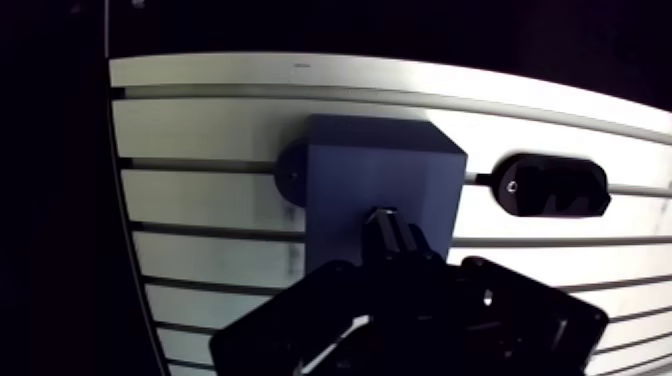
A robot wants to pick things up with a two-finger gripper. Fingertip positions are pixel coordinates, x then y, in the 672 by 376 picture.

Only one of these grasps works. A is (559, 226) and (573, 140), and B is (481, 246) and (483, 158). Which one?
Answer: A

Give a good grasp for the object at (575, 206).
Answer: [[551, 137], [555, 228]]

